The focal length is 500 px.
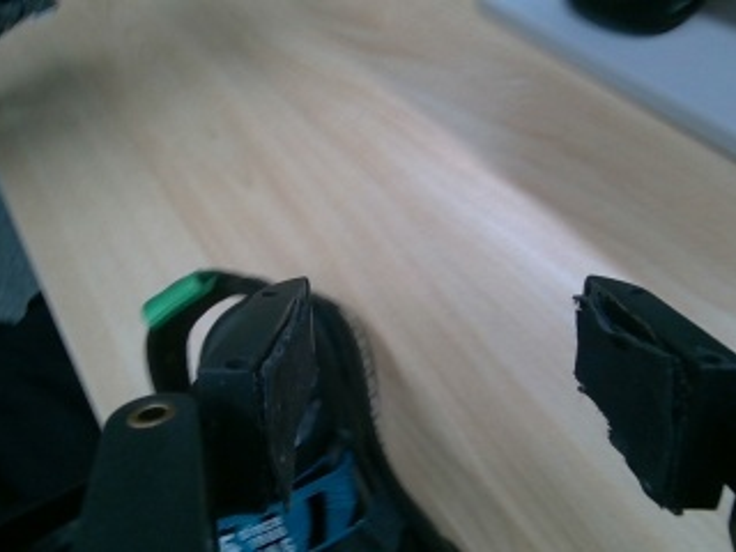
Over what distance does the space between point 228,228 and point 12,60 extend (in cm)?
27.2

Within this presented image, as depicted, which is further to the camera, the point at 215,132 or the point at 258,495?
the point at 215,132

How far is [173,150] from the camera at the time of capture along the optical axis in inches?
12.48

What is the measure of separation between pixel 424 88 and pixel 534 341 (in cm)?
16.6

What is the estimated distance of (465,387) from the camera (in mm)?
210

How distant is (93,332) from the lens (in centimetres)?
26.9

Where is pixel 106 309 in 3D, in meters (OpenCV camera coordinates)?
(-0.137, 0.018, 0.274)

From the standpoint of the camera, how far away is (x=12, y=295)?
107.0 centimetres

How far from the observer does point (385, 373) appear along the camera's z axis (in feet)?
0.727

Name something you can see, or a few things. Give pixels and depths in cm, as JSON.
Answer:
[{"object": "sandal", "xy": [263, 458], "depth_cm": 7.1}]

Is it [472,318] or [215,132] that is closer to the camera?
[472,318]

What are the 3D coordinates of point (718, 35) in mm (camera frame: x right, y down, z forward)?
(184, -127, 248)

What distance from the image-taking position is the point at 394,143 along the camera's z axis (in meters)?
0.279

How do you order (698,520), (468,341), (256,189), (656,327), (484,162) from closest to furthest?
(656,327) < (698,520) < (468,341) < (484,162) < (256,189)

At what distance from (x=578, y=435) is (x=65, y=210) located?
310 millimetres

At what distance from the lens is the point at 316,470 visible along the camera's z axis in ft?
0.420

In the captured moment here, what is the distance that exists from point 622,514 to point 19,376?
344 millimetres

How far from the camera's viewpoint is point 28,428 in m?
0.297
